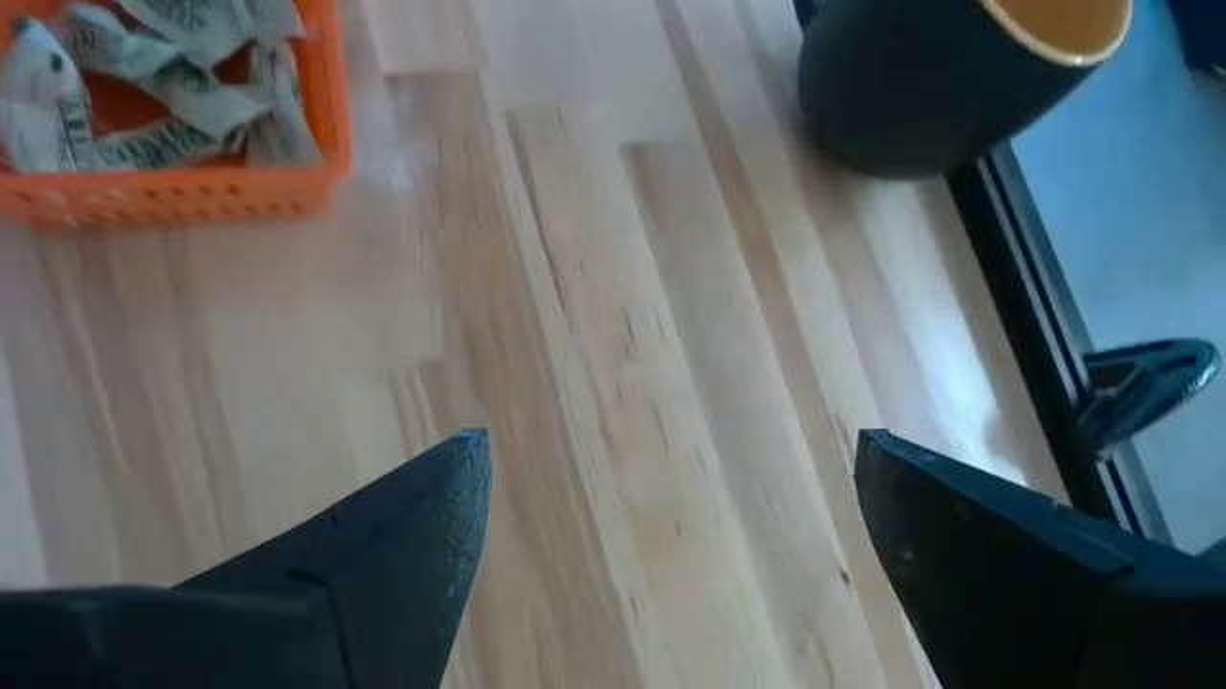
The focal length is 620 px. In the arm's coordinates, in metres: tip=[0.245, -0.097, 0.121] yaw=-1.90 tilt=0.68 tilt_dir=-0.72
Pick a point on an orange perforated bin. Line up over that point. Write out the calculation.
Orange perforated bin: at (219, 190)
Going straight down, the gripper lands at: (545, 483)
Offset right in the picture: about -0.108 m
Offset up in the picture: about 0.080 m
Picture right, in the arm's axes = (cos(yaw), sin(yaw)) = (cos(-1.90), sin(-1.90)) = (-0.323, -0.946)
Picture up, in the arm's axes = (-sin(yaw), cos(yaw)) = (0.946, -0.323)
Move = offset right * picture right + offset up * picture up = -0.108 * (-0.323, -0.946) + 0.080 * (0.946, -0.323) = (0.111, 0.076) m
Goal = tip + move = (0.245, -0.097) + (0.111, 0.076) = (0.356, -0.021) m
Distance to move = sqrt(0.111^2 + 0.076^2) = 0.135 m
Already lined up (within 0.02 m)? 0.135 >= 0.02, so no
